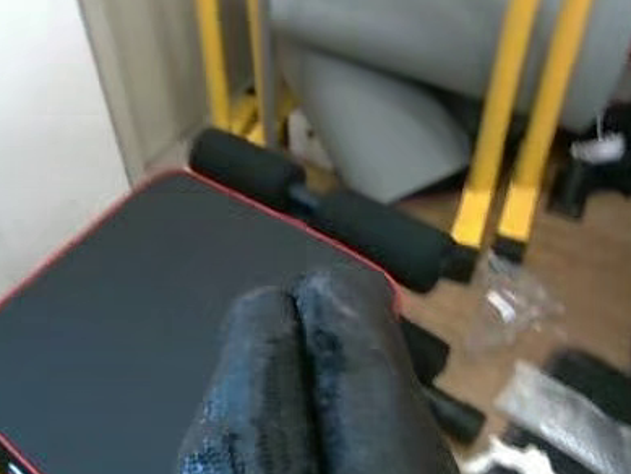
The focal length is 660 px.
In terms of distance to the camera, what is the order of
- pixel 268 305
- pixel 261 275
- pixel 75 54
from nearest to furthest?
pixel 268 305
pixel 261 275
pixel 75 54

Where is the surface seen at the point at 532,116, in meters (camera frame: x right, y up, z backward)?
(0.331, 0.186, -1.016)

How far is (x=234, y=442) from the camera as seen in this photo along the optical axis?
6.5 cm

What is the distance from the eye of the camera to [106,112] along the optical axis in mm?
931

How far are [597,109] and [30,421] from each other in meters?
0.899

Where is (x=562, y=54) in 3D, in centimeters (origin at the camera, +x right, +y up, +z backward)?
(34.5, 25.7, -92.9)

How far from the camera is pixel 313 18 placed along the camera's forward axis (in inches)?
40.88

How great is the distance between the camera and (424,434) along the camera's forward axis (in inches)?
2.72

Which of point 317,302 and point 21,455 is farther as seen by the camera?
point 21,455

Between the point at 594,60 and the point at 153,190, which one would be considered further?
the point at 594,60

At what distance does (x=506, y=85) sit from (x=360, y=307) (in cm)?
98.5

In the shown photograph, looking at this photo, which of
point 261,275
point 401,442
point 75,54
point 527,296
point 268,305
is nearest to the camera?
point 401,442

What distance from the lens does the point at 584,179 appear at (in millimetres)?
1172

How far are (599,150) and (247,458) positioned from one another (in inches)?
48.09

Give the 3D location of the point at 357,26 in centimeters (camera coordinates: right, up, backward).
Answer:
(6.7, 33.2, -102.1)

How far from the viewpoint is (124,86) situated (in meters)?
1.006

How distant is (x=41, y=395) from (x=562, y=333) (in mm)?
749

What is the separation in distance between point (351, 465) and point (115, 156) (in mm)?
975

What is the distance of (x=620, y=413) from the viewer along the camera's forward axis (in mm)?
916

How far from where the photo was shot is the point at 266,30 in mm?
1071

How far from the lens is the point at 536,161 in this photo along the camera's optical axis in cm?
107.1

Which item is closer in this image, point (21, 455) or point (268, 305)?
point (268, 305)

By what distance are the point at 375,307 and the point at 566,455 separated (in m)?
0.898
